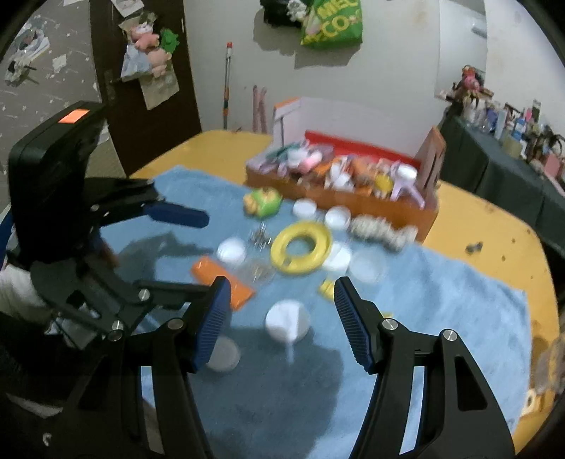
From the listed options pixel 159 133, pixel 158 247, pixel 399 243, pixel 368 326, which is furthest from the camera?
pixel 159 133

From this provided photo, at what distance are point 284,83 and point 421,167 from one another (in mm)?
1167

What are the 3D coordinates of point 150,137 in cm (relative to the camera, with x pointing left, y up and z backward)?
(95.4, 64.4, -129.9)

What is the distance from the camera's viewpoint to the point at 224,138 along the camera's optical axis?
0.545 metres

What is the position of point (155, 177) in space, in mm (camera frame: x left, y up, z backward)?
(265, 101, -397)

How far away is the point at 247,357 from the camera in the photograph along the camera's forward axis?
0.164 m

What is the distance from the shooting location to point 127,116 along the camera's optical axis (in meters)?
1.052

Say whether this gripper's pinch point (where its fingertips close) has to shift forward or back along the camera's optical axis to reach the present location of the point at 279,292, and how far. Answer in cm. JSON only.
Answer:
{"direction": "forward", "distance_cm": 8.3}

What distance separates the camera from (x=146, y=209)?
159mm

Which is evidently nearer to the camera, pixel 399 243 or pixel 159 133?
pixel 399 243

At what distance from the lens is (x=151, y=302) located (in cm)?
11.1

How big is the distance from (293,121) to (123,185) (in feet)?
1.143

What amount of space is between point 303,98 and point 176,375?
0.470 m

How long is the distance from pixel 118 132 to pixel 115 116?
11.3 cm

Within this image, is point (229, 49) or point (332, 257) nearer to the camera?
point (332, 257)

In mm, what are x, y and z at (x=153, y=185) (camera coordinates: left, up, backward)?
(124, 38, -182)

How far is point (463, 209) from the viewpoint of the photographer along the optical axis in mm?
300

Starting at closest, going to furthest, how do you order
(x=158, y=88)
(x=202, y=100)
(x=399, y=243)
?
1. (x=399, y=243)
2. (x=158, y=88)
3. (x=202, y=100)

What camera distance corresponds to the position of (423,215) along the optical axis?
0.224 meters

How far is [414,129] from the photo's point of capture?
1.074 ft

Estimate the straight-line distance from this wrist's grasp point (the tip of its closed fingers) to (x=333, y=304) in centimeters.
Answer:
9.4

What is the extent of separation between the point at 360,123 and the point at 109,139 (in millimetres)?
1389

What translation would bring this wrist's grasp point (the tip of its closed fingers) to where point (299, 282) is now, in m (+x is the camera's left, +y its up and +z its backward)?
(-0.018, -0.023, -0.091)

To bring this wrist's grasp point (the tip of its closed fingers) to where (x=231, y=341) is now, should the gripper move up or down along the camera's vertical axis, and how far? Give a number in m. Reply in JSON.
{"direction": "down", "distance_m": 0.064}

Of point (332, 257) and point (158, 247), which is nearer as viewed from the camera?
point (332, 257)

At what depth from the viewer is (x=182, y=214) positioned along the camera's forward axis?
0.174 metres

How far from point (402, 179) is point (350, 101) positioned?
3.502ft
